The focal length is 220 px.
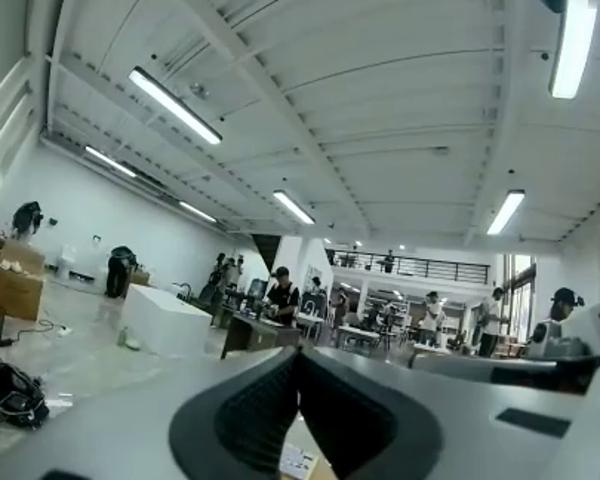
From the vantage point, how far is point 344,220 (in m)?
4.32

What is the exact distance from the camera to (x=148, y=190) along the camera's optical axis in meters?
4.31

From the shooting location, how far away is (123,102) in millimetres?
2084

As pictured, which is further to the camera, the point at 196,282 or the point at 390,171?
the point at 196,282

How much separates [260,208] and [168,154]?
2120 mm

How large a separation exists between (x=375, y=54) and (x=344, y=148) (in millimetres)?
1172

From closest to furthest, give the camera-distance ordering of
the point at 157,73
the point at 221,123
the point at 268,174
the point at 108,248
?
the point at 157,73
the point at 221,123
the point at 268,174
the point at 108,248

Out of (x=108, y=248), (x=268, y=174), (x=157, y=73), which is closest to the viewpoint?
(x=157, y=73)

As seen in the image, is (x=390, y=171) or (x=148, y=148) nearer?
(x=390, y=171)

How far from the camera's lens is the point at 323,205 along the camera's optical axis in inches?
157.24

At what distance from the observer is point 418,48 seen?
1132 mm

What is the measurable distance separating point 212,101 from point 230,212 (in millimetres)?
3168

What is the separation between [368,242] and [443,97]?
125.08 inches

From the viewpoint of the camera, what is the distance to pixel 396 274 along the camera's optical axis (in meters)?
5.20

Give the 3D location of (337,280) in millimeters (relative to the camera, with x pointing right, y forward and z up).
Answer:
(927, 5484, -1023)

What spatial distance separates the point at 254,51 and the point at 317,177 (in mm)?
1948

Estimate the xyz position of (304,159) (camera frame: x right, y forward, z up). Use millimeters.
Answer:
(60, 2809, 1059)

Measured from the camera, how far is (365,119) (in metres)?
1.92

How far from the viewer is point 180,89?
6.484ft

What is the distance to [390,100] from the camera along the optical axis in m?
1.63

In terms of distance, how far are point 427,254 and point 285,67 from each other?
519.8 centimetres

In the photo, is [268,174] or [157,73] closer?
[157,73]

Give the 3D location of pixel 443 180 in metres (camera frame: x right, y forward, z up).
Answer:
(1.744, 2.391, 0.723)
